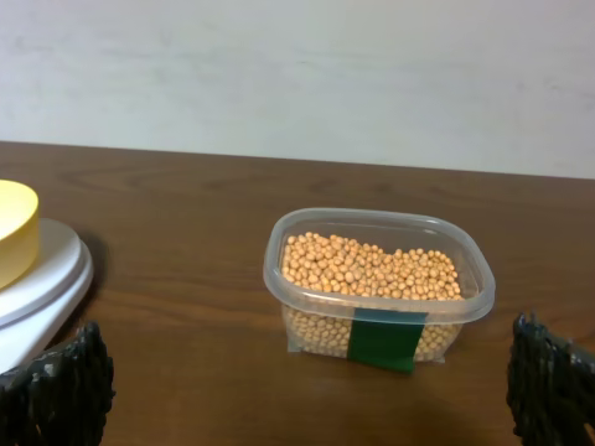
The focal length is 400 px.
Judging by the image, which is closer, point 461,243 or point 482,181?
point 461,243

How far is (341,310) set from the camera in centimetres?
25.3

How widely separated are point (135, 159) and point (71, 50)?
0.167m

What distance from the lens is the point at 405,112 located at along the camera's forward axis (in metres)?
0.577

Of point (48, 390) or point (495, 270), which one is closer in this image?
point (48, 390)

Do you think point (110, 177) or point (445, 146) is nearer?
point (110, 177)

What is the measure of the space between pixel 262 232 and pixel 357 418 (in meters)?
0.230

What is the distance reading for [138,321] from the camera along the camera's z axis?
0.328 metres

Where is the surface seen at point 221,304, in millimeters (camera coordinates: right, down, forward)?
(-65, 70, 347)

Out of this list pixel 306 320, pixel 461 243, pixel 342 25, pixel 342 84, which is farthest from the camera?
pixel 342 84

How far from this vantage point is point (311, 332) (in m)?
0.284

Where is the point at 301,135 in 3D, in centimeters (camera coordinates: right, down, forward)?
(0.7, -13.1, 60.2)

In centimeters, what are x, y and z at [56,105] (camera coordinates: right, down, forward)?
(-35.7, -17.4, 59.5)

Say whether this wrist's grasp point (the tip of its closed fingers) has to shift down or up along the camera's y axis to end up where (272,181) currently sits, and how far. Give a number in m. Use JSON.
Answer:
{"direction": "up", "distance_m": 0.091}

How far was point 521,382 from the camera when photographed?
0.303 ft

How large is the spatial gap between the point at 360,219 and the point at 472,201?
0.804 feet

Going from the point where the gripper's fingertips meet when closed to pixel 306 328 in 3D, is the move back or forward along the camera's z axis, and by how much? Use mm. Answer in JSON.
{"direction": "forward", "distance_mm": 188}

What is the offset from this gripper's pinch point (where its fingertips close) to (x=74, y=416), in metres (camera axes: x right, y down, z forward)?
(-0.046, 0.005, -0.014)

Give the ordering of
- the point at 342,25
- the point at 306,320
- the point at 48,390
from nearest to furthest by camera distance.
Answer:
the point at 48,390 < the point at 306,320 < the point at 342,25

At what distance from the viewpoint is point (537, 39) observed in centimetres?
51.8

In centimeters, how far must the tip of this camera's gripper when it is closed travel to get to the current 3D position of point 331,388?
20.1

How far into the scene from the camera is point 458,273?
29.8 cm

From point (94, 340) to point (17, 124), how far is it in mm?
672

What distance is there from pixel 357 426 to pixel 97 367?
0.209 m

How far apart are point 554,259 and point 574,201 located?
168 mm

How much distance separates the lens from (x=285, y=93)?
571 mm

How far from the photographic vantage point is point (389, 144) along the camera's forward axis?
0.603m
